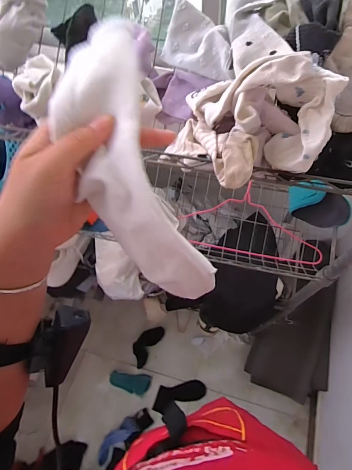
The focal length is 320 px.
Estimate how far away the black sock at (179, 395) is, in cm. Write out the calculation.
Edges: (152, 407), (205, 386)
True span: about 24.1 cm
Span in the image = sqrt((205 - 152)^2 + (407 - 386)^2) = 57 px
Distance = focal length * true span / span in the image = 320 * 24.1 / 57 = 135.3 cm
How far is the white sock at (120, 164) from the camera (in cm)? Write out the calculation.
Edges: (101, 23), (193, 300)
True span: about 22.8 cm
Span in the image = sqrt((193 - 101)^2 + (300 - 23)^2) = 292 px
Distance = focal length * true span / span in the image = 320 * 22.8 / 292 = 25.0 cm
